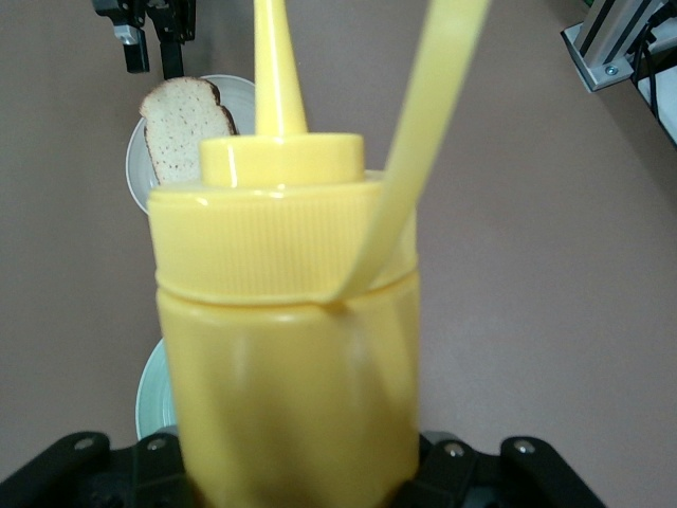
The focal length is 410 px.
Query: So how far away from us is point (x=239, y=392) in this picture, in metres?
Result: roughly 0.077m
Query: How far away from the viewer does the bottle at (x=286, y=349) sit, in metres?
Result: roughly 0.074m
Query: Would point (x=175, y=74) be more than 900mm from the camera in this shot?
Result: no
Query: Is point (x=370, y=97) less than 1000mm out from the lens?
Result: yes
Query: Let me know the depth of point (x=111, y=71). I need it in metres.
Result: roughly 0.563m
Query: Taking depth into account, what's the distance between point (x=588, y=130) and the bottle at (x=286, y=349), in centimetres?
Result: roughly 47.3cm
